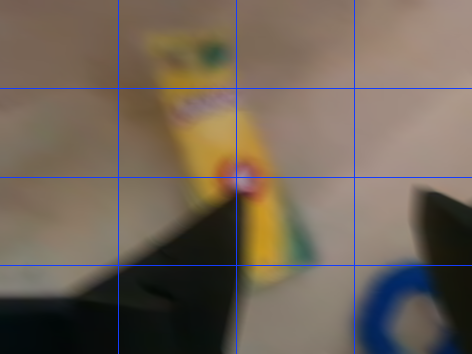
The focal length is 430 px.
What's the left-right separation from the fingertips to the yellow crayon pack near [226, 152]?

3.2cm left.

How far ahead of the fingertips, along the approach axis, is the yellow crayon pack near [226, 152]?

3.4cm.

